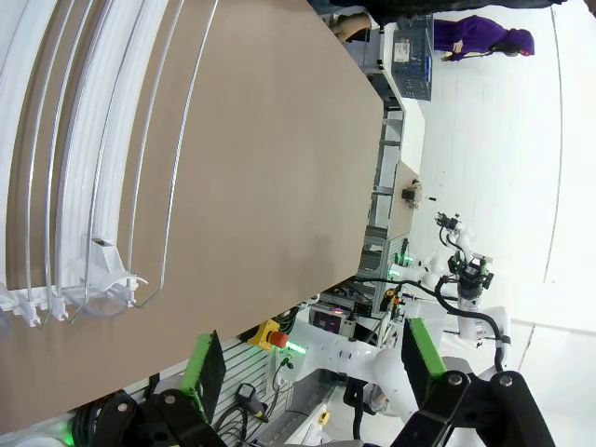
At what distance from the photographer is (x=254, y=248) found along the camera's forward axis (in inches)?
20.84

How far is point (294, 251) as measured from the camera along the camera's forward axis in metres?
0.669

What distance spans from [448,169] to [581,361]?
3.291 metres

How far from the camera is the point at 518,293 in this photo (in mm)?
3763

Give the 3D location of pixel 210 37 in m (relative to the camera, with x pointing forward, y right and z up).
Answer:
(0.339, -0.111, 0.241)

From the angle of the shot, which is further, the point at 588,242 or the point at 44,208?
the point at 588,242

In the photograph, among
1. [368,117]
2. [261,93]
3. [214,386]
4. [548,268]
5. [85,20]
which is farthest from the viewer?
[548,268]

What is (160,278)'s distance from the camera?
35.0 cm

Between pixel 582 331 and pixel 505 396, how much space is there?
16.178 ft

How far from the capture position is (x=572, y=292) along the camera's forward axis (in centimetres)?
338.8

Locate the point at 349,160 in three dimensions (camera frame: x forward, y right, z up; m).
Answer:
(0.856, 0.117, 0.210)

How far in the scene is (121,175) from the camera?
0.280 metres

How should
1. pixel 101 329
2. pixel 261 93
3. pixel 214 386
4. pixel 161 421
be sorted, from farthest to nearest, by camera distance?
pixel 261 93
pixel 101 329
pixel 214 386
pixel 161 421

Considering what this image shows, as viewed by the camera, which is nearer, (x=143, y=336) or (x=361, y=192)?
(x=143, y=336)

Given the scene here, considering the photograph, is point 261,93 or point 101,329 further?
point 261,93

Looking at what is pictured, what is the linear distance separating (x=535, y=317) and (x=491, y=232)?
4.265ft

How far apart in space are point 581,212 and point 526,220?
32.82 inches

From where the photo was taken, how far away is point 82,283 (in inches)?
9.82

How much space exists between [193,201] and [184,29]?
202 millimetres

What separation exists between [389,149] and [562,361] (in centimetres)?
366.4

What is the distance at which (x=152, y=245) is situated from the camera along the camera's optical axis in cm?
34.0

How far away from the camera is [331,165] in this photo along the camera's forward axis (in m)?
0.753

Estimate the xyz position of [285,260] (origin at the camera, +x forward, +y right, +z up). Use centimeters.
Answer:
(63.7, -3.7, -3.6)
